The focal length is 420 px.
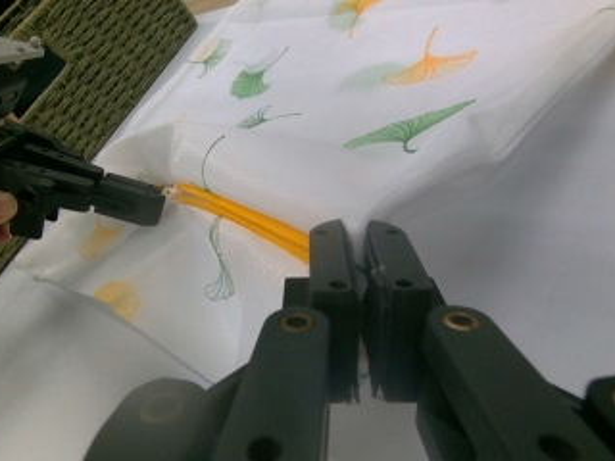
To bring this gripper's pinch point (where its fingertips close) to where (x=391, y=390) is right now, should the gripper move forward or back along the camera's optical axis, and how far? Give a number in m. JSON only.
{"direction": "back", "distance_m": 0.032}

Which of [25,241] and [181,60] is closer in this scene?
[25,241]

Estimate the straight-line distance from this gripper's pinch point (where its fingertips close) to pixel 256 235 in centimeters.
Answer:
10.6

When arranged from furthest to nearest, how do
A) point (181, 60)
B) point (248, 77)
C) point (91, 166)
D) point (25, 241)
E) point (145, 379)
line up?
point (181, 60), point (25, 241), point (248, 77), point (91, 166), point (145, 379)

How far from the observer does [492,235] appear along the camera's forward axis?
0.577 ft

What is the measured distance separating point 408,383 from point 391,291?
0.061 feet

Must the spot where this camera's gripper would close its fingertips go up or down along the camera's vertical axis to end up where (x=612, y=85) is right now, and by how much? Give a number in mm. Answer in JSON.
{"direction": "up", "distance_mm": 72}

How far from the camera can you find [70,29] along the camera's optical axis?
419 mm

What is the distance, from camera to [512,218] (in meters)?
0.175

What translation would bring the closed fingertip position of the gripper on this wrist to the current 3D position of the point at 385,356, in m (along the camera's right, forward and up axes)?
(0.004, -0.033, -0.018)

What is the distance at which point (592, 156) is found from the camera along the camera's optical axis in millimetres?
170

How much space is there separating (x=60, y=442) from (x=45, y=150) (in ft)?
0.593

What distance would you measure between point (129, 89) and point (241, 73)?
0.538ft

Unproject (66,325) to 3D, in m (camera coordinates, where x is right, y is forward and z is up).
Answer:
(-0.178, 0.311, -0.070)

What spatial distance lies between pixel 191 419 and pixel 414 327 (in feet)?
0.140

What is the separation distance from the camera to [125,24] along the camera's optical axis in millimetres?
454

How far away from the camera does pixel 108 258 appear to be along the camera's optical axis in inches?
12.47

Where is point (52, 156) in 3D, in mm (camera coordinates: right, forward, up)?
(-162, 268, 47)

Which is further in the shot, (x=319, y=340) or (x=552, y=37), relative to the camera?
(x=552, y=37)

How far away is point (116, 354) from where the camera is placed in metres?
0.263

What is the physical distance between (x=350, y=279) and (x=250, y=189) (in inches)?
4.74

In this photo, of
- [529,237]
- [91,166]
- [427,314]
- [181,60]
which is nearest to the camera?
[427,314]

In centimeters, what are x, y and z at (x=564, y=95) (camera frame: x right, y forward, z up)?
(11.5, 18.3, 6.0)

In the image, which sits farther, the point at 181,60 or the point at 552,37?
the point at 181,60

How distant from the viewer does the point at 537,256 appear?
16.2 centimetres

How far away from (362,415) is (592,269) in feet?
0.338

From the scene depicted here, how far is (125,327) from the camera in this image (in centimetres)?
27.1
